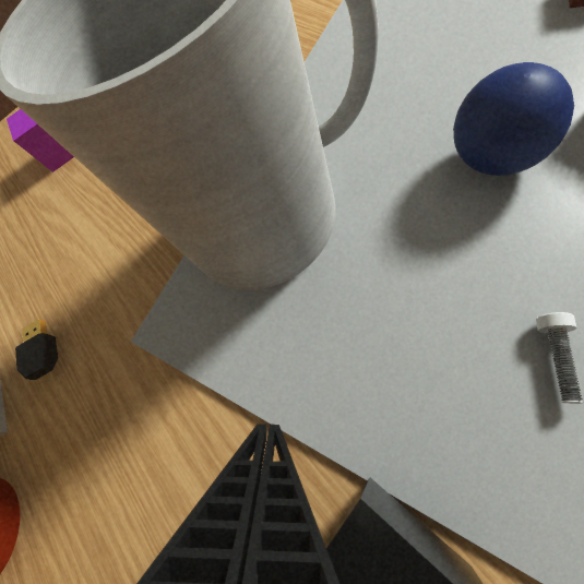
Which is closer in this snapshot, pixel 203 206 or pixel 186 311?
pixel 203 206

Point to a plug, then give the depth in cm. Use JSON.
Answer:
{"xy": [36, 352], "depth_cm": 18.3}

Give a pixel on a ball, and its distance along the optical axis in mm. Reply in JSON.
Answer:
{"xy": [513, 118], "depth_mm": 129}

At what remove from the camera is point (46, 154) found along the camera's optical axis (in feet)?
0.813

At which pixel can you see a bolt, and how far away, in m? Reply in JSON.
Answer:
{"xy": [562, 353], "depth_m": 0.121}

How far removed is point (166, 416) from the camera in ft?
0.529

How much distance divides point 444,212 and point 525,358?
0.072m

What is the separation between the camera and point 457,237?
6.15 inches

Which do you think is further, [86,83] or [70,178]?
[70,178]

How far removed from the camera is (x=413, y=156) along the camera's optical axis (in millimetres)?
179

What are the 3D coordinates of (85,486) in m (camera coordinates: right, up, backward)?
(-0.096, -0.091, -0.158)

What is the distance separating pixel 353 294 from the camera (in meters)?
0.158

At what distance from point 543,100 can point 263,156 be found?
0.348 ft

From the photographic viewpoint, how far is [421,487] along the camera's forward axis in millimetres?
124

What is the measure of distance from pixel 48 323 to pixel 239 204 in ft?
0.533

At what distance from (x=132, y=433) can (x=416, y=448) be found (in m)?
0.128

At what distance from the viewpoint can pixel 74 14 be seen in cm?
11.6

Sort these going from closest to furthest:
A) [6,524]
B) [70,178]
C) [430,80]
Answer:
[6,524], [430,80], [70,178]

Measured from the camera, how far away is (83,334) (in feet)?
0.631

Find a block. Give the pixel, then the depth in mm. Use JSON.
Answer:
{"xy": [395, 555], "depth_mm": 78}

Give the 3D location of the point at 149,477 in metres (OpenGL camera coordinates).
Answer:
(-0.064, -0.083, -0.152)

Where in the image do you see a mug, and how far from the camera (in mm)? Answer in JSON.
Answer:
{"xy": [192, 112], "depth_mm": 83}
